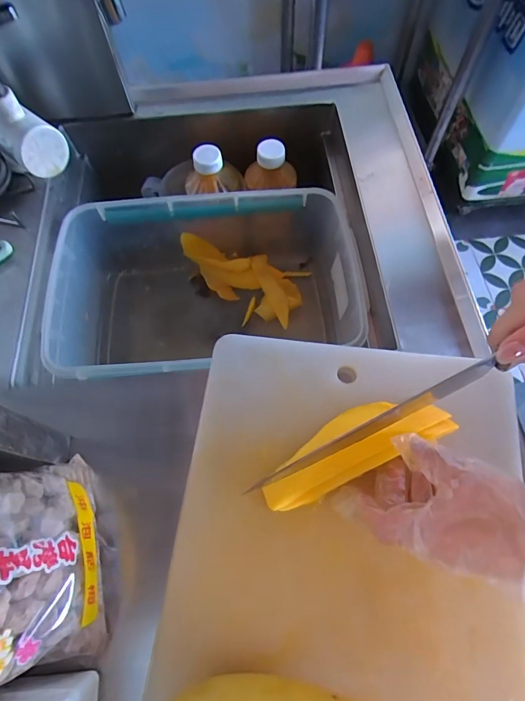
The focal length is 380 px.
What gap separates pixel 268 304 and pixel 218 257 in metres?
0.11

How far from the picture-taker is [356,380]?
0.37 metres

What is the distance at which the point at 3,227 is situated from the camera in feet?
1.58

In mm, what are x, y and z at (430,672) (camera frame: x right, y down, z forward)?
(123, 236, 281)

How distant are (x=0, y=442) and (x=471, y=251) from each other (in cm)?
156.3

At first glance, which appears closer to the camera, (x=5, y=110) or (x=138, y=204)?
(x=5, y=110)

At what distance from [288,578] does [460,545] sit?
135 millimetres

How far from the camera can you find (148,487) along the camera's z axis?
0.36m

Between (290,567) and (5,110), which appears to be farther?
(5,110)

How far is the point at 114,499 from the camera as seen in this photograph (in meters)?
0.35

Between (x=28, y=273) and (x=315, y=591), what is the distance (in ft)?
1.50

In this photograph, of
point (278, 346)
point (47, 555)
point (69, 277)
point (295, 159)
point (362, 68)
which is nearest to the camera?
point (47, 555)

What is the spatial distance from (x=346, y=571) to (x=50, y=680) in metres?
0.23

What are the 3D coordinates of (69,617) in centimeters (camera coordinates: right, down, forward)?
(-13.2, 18.2, 26.2)

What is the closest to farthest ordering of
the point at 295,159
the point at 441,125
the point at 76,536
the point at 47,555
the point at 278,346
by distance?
the point at 47,555, the point at 76,536, the point at 278,346, the point at 295,159, the point at 441,125

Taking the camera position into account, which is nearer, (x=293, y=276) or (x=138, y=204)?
(x=138, y=204)

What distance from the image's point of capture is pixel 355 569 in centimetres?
30.7

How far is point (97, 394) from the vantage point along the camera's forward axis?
38.5 centimetres

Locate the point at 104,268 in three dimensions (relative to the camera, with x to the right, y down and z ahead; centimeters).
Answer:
(-24.7, -12.9, 60.0)

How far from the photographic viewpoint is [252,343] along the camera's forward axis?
15.45 inches

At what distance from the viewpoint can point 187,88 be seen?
0.58 meters

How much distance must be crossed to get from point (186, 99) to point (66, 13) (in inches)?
7.53

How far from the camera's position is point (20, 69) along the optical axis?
51.3 centimetres
